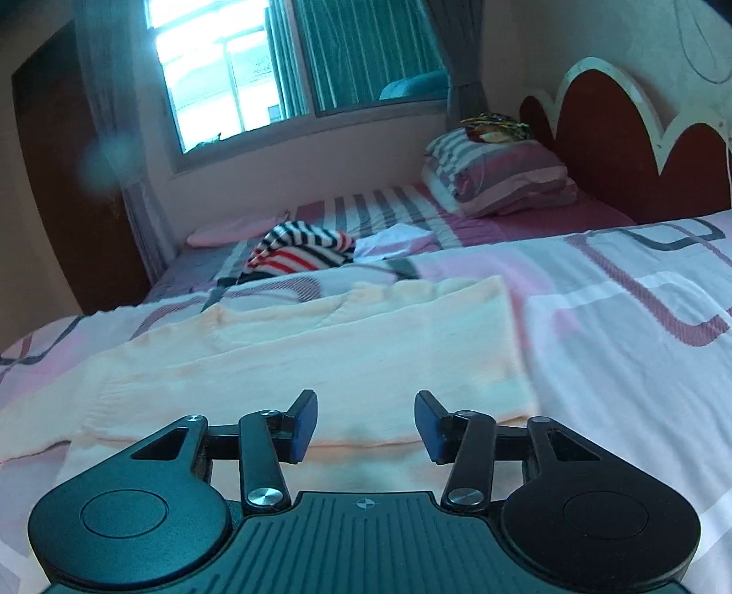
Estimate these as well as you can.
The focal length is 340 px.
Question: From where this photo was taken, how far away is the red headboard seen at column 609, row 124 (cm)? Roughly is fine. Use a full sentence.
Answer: In camera coordinates, the red headboard seen at column 609, row 124 has a depth of 84 cm.

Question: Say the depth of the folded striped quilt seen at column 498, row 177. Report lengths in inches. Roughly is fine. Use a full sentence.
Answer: Relative to the camera, the folded striped quilt seen at column 498, row 177 sits at a depth of 42 in.

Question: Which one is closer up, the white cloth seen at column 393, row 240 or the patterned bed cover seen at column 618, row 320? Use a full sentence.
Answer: Comparing how far the white cloth seen at column 393, row 240 and the patterned bed cover seen at column 618, row 320 are from the camera, the nearer is the patterned bed cover.

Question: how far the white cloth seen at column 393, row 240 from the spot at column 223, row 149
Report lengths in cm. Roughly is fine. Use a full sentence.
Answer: The 3D distance between the white cloth seen at column 393, row 240 and the spot at column 223, row 149 comes to 121 cm.

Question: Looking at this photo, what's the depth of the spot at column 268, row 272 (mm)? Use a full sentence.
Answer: Seen from the camera, the spot at column 268, row 272 lies at a depth of 795 mm.

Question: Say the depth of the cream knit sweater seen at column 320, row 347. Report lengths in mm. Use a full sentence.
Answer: The cream knit sweater seen at column 320, row 347 appears at a camera distance of 269 mm.

